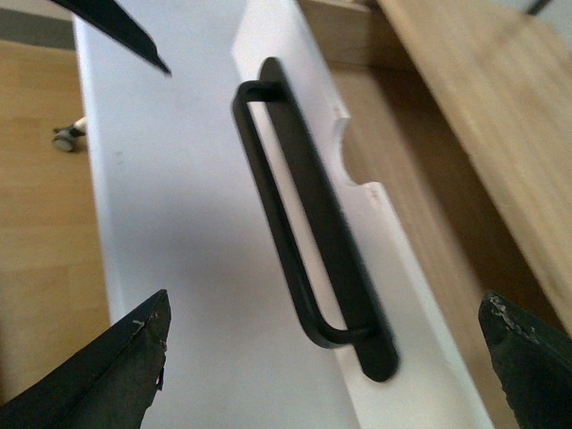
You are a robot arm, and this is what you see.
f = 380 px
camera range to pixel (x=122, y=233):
0.324 meters.
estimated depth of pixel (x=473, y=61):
0.281 meters.
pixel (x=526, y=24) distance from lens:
0.384 meters.
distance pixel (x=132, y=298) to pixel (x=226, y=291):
0.078 meters.
